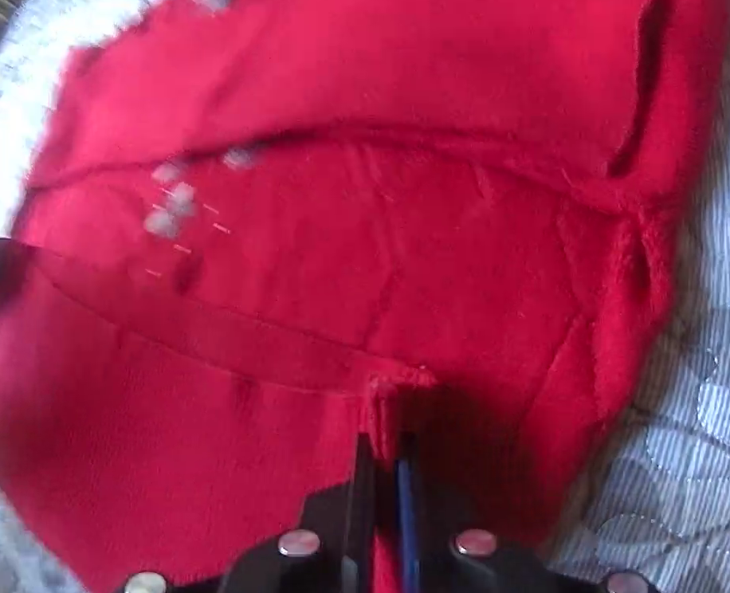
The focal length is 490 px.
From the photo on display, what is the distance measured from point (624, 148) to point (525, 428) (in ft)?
0.300

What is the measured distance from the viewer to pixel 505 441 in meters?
0.131

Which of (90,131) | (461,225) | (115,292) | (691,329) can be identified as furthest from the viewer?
(90,131)

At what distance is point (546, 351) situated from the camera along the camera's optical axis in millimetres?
133

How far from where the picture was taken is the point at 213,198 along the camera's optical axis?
21.8cm

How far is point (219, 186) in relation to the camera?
0.720 ft

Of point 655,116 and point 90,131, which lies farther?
point 90,131

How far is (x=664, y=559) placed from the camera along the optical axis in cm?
10.2

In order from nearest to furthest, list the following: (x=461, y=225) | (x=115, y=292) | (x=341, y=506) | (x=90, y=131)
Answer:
(x=341, y=506)
(x=461, y=225)
(x=115, y=292)
(x=90, y=131)

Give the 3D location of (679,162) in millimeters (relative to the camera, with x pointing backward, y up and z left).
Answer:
(-125, 43, -96)

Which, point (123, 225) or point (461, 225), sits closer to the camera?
point (461, 225)

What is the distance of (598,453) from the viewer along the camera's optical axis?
0.121m

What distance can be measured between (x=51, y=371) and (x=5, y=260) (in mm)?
146

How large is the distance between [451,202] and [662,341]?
0.083 meters

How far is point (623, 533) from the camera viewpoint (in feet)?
0.360

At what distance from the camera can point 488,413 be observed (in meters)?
0.135

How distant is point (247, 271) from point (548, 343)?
120mm

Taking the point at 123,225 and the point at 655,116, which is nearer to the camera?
the point at 655,116

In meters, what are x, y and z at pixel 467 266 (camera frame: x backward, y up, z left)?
(-0.154, 0.010, -0.032)

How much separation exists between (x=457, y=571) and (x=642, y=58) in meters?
0.162

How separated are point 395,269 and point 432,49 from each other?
9.1 cm

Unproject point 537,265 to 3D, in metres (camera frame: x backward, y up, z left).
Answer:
(-0.143, 0.010, -0.052)

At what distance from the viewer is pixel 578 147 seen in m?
0.141
